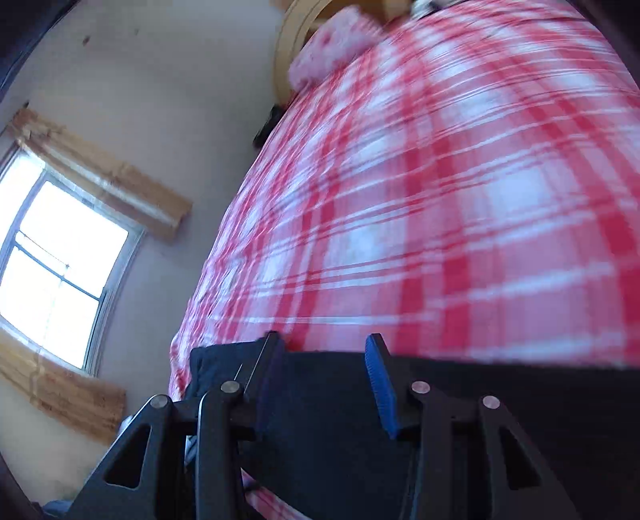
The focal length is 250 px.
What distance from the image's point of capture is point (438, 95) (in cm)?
25.6

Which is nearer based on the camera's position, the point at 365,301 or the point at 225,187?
the point at 365,301

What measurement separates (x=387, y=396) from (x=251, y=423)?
0.046m

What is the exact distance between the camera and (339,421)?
0.156 meters

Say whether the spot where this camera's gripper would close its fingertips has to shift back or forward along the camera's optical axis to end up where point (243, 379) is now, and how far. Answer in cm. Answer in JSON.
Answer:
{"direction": "back", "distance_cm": 4.8}

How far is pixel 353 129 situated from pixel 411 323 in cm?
35.1

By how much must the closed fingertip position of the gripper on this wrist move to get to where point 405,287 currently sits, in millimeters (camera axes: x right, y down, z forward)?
(65, -27, 61)

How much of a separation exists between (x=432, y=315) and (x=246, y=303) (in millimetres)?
295

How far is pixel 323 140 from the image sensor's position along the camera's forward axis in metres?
0.439

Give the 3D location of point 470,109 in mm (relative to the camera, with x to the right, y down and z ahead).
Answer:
(176, -199, 204)

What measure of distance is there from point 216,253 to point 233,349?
40.6 cm

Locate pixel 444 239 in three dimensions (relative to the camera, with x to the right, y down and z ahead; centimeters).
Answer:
(9.7, -2.9, 17.8)

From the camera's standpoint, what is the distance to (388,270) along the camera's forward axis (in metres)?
0.210

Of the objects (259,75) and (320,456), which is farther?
(259,75)

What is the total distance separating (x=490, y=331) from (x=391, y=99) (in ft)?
1.327

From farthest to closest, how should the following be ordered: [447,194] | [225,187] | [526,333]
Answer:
1. [225,187]
2. [447,194]
3. [526,333]

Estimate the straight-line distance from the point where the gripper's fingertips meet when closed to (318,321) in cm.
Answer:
11.4

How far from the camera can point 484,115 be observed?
185 mm

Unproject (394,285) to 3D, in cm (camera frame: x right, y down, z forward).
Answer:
(5.9, 0.8, 19.9)

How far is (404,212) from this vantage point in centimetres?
22.3

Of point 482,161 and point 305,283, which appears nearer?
point 482,161

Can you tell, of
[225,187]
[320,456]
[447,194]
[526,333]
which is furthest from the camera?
[225,187]

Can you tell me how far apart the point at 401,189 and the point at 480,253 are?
0.120 m

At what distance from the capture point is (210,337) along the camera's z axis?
0.426 meters

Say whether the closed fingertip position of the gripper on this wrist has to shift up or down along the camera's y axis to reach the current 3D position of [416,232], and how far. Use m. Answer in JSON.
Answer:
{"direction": "up", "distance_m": 0.074}

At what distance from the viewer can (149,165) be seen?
4.082 ft

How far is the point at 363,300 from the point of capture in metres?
0.215
